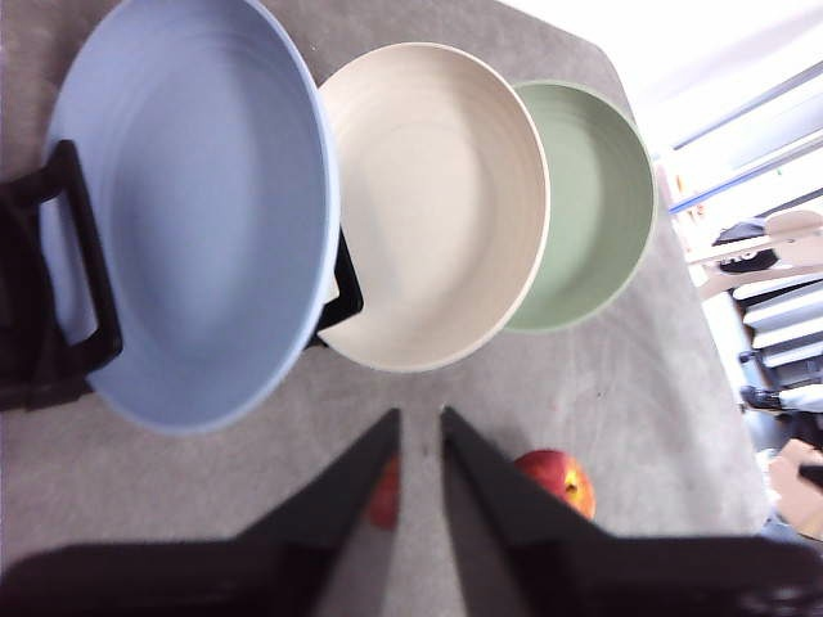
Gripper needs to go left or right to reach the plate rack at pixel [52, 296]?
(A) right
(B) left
B

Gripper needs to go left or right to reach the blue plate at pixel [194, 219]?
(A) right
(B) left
B

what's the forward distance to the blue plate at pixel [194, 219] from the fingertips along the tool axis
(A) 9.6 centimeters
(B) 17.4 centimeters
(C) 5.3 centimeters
B

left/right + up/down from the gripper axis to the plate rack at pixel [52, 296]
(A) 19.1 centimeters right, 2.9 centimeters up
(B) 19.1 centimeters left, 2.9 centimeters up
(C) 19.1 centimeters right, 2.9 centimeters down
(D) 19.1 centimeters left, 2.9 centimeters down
D

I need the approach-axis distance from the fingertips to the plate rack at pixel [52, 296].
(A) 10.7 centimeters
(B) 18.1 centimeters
B

